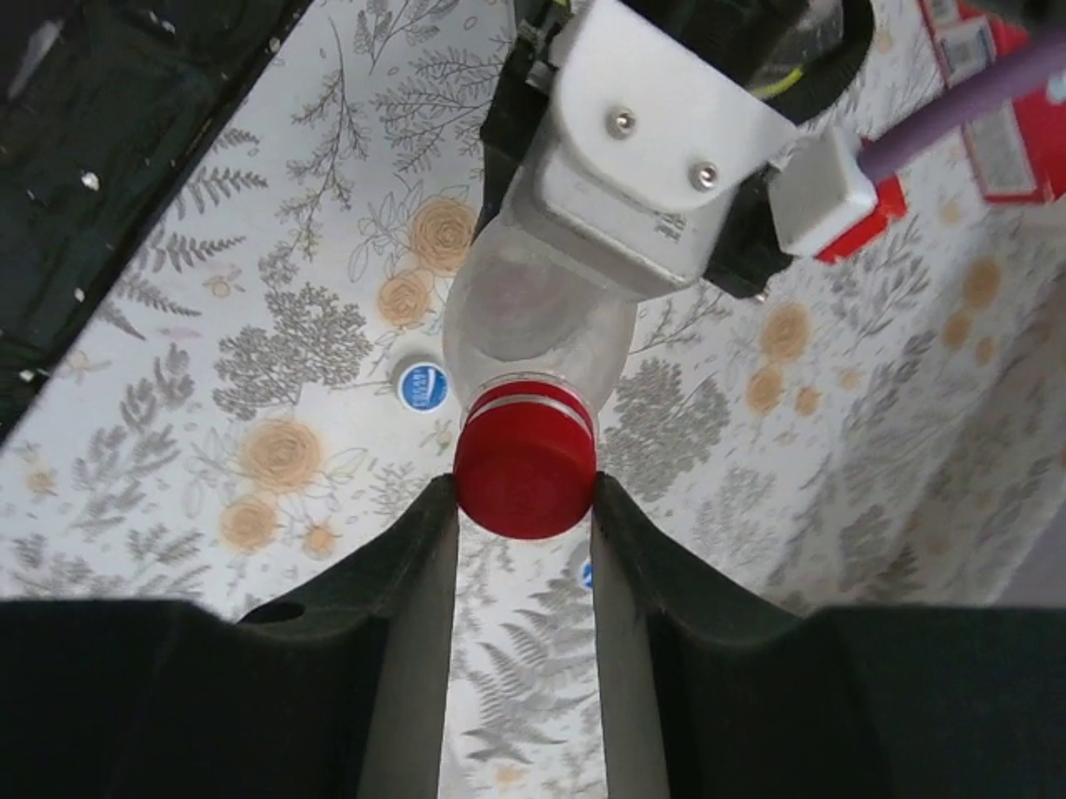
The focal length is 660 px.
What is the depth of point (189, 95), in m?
0.30
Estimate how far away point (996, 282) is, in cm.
49.6
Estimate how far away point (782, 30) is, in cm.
17.4
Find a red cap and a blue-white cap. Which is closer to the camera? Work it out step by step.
Red cap: pixel (527, 471), depth ≈ 13.6 cm
Blue-white cap: pixel (425, 385), depth ≈ 35.2 cm
Comparison: 13.6 < 35.2
Closer: red cap
